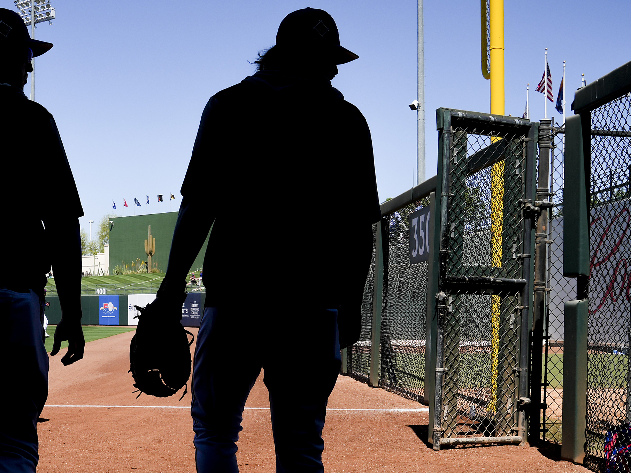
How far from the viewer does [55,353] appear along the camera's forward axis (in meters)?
2.56

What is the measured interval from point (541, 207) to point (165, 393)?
4.76 m

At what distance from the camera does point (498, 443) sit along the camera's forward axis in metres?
7.06

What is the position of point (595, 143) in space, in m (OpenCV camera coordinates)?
(1.83, -0.60, 6.28)

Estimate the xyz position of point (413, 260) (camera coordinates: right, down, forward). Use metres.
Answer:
(1.11, 0.29, 10.56)

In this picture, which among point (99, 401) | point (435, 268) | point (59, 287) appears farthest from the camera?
point (99, 401)

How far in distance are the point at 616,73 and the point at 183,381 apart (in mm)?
4081

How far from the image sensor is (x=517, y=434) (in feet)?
23.4

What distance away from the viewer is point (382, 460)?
6258mm

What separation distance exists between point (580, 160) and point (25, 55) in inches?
174

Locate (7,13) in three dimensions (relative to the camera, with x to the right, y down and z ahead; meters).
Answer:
(-0.96, -0.70, 2.70)

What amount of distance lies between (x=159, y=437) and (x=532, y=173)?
3.58 metres

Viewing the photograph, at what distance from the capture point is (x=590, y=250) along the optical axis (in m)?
6.26

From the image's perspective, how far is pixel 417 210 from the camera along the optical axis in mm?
10585

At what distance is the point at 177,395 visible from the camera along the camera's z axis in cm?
1012

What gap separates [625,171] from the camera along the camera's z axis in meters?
6.17

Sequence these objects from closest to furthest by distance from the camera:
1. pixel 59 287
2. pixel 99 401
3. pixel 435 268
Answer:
pixel 59 287 → pixel 435 268 → pixel 99 401

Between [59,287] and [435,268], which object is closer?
[59,287]

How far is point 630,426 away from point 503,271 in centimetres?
191

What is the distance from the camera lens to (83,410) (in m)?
8.96

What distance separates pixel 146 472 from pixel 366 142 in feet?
11.1
